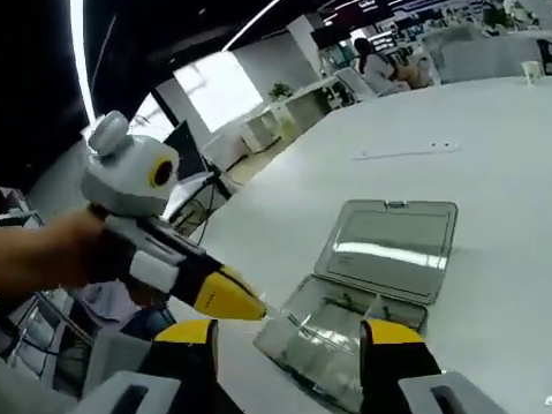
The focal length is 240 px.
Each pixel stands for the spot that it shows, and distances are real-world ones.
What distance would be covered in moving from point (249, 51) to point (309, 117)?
2303 millimetres

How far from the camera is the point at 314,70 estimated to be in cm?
524.3

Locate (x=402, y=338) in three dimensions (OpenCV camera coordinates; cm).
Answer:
(5.2, 5.4, 8.0)

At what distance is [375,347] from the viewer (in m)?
0.08

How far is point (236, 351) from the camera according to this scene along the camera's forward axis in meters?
0.31

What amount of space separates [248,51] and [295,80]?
4.266 feet

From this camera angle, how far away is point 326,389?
0.17 m

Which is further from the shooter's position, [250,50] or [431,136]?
[250,50]

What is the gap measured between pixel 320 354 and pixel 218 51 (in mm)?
5369

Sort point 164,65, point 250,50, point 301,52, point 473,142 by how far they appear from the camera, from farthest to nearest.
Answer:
point 301,52
point 250,50
point 164,65
point 473,142

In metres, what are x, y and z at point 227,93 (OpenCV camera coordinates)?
(-0.973, -2.264, 4.437)

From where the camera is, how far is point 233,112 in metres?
4.55

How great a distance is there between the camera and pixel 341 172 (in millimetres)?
604

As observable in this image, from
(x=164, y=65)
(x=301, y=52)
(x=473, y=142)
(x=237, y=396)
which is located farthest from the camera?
(x=301, y=52)

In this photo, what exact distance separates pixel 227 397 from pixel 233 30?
16.698 ft

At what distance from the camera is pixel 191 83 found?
13.327 feet

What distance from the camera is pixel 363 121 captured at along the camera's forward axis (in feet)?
2.84

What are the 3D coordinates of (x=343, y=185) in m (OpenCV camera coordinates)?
(0.157, -0.051, 0.547)

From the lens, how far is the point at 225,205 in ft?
2.95

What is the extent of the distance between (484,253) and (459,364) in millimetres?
144

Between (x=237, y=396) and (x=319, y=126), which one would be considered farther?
(x=319, y=126)

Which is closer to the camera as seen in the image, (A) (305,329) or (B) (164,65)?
(A) (305,329)

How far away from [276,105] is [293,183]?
3535 mm
